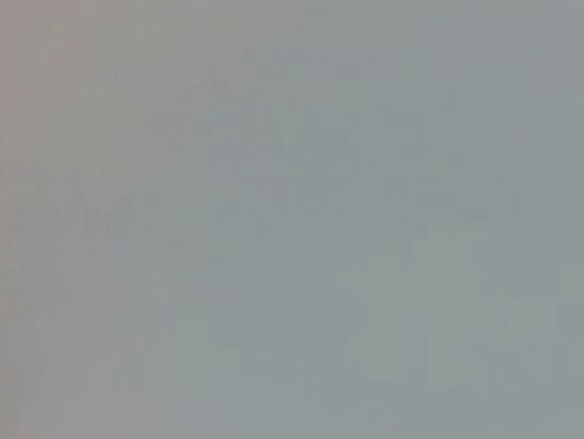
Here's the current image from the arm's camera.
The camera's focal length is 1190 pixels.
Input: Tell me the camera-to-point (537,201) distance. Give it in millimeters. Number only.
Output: 529
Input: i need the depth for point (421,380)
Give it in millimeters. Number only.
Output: 549
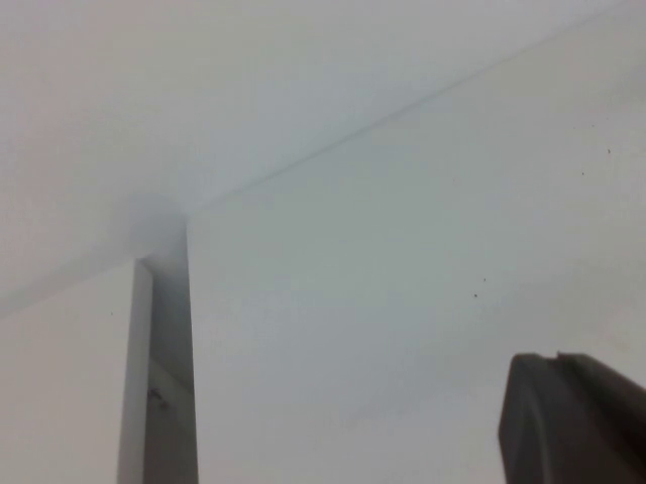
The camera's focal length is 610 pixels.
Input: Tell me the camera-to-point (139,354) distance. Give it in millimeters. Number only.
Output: 508
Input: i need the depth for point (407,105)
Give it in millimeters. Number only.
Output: 573
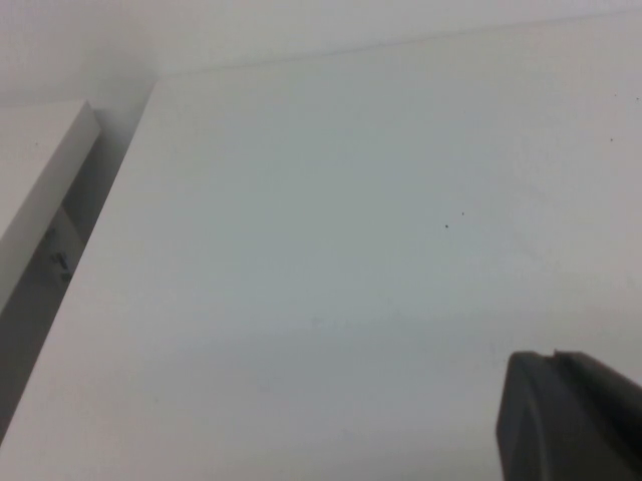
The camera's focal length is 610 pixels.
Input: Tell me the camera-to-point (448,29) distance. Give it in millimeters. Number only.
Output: 493
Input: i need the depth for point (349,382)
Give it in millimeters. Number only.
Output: 245
